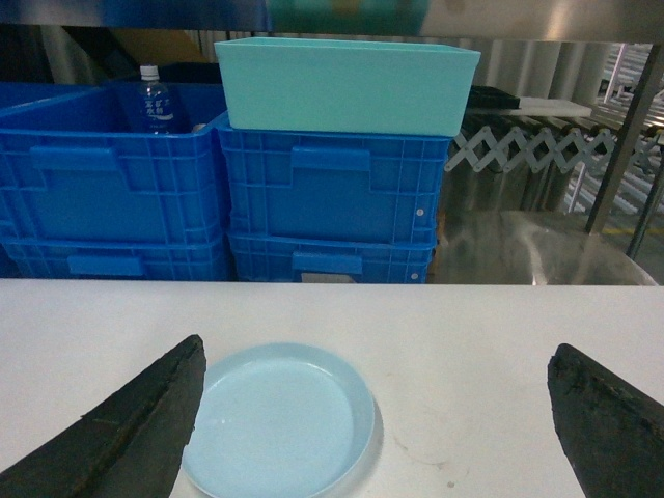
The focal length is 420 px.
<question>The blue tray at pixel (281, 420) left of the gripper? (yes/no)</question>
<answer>Yes</answer>
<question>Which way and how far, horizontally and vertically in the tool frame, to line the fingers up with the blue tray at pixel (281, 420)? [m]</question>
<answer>Shift 0.066 m left and 0.258 m down.</answer>
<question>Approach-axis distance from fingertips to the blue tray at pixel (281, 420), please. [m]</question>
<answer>Close to 0.183 m.</answer>
